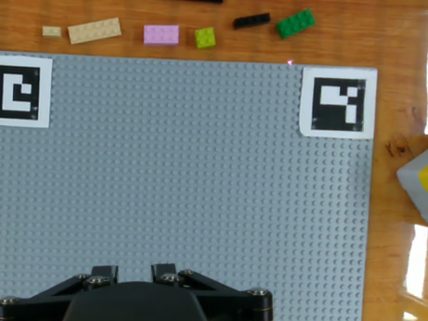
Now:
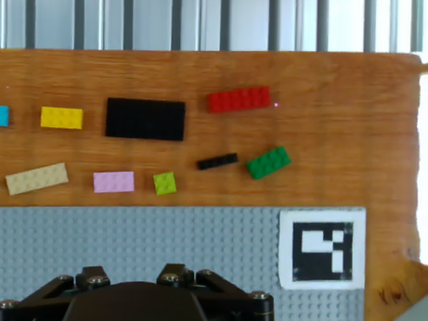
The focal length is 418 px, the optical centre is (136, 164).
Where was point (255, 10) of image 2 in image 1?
out of view
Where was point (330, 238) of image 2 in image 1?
[345, 94]
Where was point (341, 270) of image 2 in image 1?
[353, 121]
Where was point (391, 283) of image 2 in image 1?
[396, 137]
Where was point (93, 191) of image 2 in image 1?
[142, 43]
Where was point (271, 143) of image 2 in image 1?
[299, 8]
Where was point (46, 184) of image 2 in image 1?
[103, 35]
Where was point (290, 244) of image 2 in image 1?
[310, 97]
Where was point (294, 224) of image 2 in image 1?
[315, 79]
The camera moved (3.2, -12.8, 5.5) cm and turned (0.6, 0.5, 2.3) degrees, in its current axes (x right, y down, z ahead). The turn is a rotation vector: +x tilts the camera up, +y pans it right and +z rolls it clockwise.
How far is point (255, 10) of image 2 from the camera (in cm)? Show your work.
In image 1: out of view, so can't triangulate
Depth ≈ 34.0 cm
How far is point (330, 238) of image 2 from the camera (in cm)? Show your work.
In image 1: (345, 94)
Lens distortion: small
Corrected for the turn = (345, 94) rotated by (-0.6, -0.5, -2.3) degrees = (337, 91)
Disparity in y = 91 − 238 = -147 px
Pixels from centre = 91 − 164 = -73 px
Depth = (focal length × move down − pixels from centre × move ahead) ÷ disparity = (418 × (-12.8) − (-73) × 5.5) ÷ (-147) = (-5350.4 − (-401.5)) ÷ (-147) = -4948.9 ÷ (-147) = 33.7 cm
